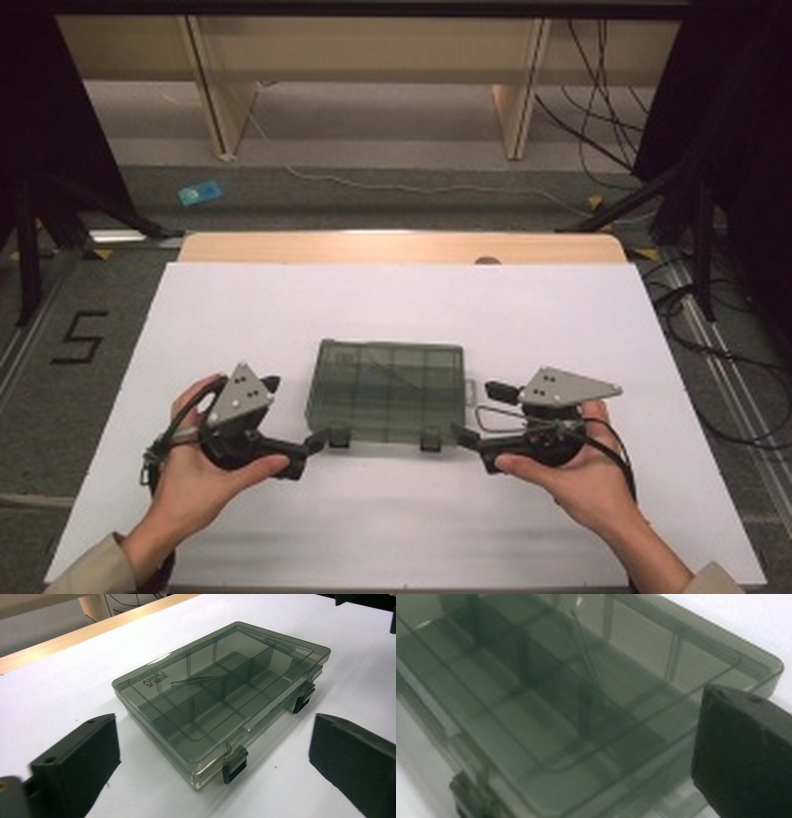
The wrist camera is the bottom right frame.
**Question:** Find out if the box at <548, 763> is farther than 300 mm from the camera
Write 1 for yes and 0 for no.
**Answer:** 0

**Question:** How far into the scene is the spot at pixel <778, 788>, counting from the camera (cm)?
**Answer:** 8.4 cm

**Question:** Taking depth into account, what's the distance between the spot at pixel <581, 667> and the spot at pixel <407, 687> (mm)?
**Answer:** 106 mm

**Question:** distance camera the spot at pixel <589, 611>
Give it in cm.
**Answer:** 28.9 cm

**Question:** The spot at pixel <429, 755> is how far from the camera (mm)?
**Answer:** 219 mm

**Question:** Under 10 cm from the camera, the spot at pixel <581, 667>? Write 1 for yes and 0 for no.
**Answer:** 0

